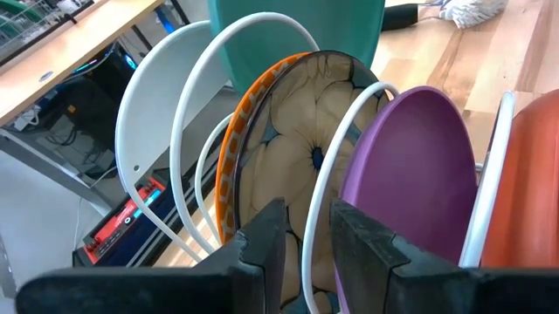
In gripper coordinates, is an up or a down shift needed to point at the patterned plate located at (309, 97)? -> up
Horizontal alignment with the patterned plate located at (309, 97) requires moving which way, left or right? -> right
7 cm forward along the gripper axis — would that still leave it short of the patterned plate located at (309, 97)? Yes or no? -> yes
